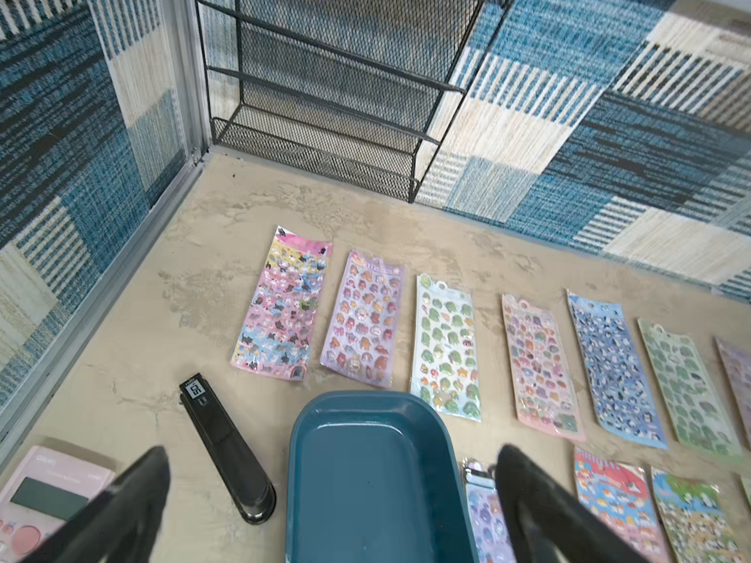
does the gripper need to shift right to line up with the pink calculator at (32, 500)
nope

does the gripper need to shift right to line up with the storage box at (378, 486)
yep

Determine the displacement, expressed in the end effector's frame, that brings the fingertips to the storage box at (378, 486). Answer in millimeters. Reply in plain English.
The hand-frame displacement from the fingertips to the storage box at (378, 486) is 48 millimeters right, 267 millimeters down and 158 millimeters forward.

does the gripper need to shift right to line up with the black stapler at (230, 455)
nope

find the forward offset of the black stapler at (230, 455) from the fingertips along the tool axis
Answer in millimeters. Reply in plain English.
The remaining forward travel before the fingers are even with the black stapler at (230, 455) is 131 millimeters.

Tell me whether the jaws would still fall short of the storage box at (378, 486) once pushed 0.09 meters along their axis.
yep

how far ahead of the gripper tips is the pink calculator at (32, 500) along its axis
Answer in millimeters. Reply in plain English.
To be level with the pink calculator at (32, 500), the gripper must still advance 111 millimeters.

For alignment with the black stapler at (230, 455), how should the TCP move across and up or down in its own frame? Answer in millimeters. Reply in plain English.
In gripper coordinates, pointing the fingers straight at the black stapler at (230, 455) calls for a shift of 93 millimeters left and 182 millimeters down.

